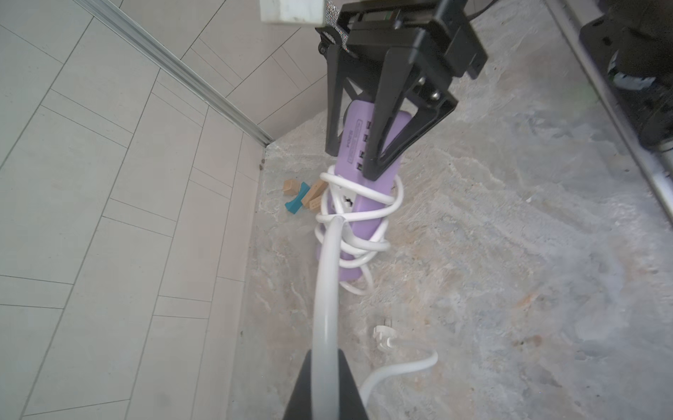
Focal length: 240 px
the surface at (56, 313) camera range = 35.4cm.
the surface at (387, 29) depth = 16.8cm.
distance from camera to the surface at (517, 249) = 33.1cm.
true distance the surface at (56, 313) to the surface at (387, 29) = 58.3cm.
distance from camera to the surface at (204, 156) = 63.4cm.
the surface at (414, 266) depth estimate = 39.6cm.
the surface at (414, 266)–the surface at (204, 156) distance = 58.3cm.
the surface at (259, 60) z-depth = 62.6cm.
